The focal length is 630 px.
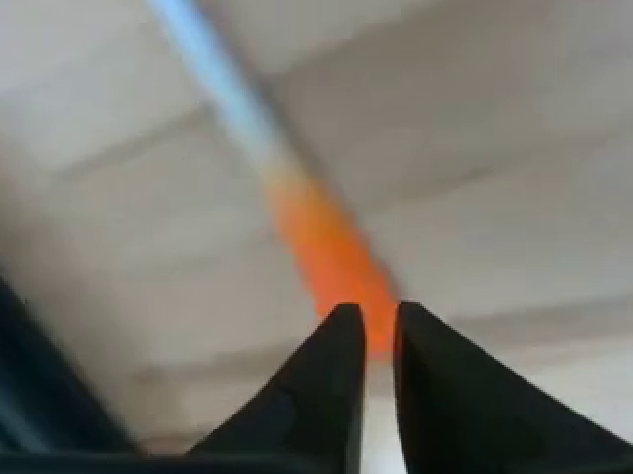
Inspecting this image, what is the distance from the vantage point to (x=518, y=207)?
0.365 feet

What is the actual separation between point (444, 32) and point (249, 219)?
5.0 centimetres

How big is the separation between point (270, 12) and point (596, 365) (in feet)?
0.31

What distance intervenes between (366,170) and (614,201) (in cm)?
4.3

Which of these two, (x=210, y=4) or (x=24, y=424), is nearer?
(x=210, y=4)

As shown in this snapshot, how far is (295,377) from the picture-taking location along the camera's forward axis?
0.08 metres

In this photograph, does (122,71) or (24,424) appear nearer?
(122,71)

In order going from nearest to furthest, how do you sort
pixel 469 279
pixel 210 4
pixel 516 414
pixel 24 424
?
pixel 516 414
pixel 210 4
pixel 469 279
pixel 24 424

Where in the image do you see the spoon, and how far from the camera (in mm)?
(210, 43), 104 mm

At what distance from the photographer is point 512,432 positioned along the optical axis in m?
0.06

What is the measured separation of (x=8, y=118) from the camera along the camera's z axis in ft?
0.39

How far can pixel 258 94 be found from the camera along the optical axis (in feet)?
0.35

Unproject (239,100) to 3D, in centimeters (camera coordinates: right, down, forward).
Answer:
(-1.3, -2.4, 10.9)

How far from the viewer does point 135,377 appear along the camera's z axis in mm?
153

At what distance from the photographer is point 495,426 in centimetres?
6.5

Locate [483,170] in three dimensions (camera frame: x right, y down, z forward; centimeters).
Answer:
(2.9, -1.1, 10.9)

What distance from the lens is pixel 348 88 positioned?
0.10 meters

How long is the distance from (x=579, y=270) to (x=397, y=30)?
0.06m
